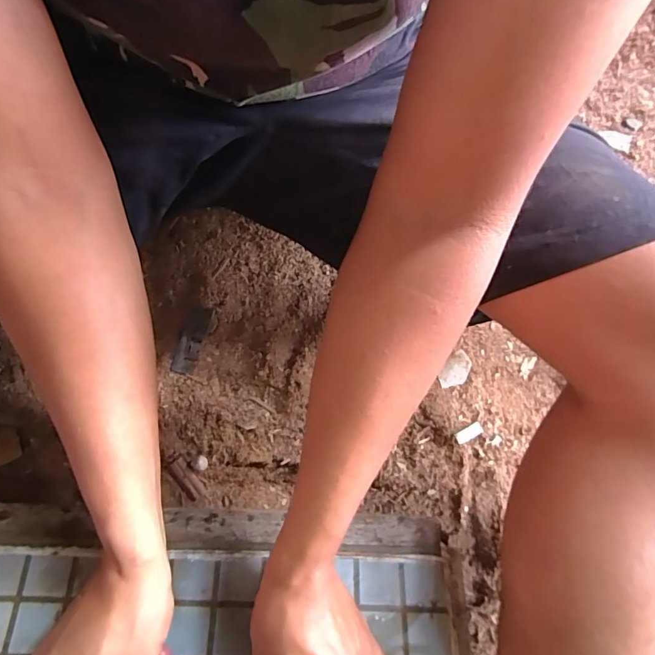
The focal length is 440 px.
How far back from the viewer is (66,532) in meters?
0.37

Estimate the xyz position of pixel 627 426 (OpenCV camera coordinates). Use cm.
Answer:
(19.9, 6.7, 30.4)

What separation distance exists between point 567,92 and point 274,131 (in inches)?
8.45

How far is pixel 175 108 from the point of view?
0.33 metres

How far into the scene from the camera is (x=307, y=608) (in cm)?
29.2

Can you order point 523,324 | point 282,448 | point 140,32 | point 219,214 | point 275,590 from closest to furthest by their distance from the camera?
point 140,32 < point 275,590 < point 523,324 < point 282,448 < point 219,214

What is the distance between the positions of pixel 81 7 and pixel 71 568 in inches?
16.24

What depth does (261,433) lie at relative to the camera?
450 mm

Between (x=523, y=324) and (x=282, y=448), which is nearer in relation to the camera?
(x=523, y=324)

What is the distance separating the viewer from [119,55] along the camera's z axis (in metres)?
0.30

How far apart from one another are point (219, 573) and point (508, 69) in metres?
0.41

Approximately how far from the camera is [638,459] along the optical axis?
301 mm

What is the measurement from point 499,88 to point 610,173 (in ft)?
0.58

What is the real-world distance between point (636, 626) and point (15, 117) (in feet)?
1.54

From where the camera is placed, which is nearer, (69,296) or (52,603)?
(69,296)

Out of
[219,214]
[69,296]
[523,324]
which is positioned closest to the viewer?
[69,296]

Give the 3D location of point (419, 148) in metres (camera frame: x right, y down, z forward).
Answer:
(0.046, -0.092, 0.231)

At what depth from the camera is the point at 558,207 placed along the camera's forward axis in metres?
0.32

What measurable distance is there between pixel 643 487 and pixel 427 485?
202 millimetres

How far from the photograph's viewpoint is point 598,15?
0.580ft

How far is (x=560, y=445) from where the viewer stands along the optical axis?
33.6 cm

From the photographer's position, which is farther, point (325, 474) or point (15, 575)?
point (15, 575)

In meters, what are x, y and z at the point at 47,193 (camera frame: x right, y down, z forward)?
(-0.167, -0.079, 0.248)
